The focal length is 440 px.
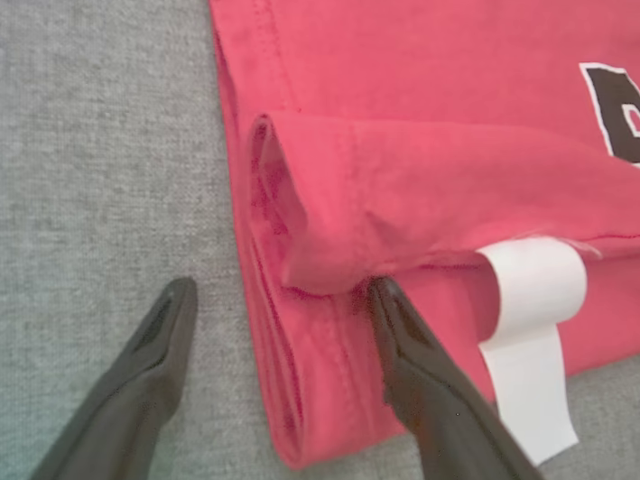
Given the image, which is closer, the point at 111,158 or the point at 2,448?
the point at 2,448

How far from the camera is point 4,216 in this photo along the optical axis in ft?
0.272

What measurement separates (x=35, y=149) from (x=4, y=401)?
0.051 m

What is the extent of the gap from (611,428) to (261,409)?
0.417 feet

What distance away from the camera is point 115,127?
0.319 ft

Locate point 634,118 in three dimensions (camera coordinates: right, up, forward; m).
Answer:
(0.124, 0.048, 0.185)

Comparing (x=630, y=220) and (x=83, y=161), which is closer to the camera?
(x=83, y=161)

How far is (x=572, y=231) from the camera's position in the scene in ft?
0.452

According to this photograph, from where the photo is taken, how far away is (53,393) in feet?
0.264

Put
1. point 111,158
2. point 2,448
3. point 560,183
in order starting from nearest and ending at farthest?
point 2,448
point 111,158
point 560,183

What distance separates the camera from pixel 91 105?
9.6 cm

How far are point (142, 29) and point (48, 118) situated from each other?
33 millimetres

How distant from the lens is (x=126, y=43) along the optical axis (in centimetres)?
10.3

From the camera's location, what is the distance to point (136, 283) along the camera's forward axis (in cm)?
9.3

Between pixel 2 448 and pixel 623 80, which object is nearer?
pixel 2 448

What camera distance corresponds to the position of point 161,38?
0.108m

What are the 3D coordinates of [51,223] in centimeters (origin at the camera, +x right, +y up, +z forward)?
(-5.5, 0.4, 8.7)

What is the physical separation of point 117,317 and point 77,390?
0.053 ft

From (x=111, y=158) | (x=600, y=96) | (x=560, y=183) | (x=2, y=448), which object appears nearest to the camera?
(x=2, y=448)

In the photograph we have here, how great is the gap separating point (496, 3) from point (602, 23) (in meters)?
0.060

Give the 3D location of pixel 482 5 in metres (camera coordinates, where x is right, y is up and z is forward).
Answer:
(0.059, 0.086, 0.168)

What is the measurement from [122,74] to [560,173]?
0.122m

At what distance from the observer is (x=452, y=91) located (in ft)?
0.494
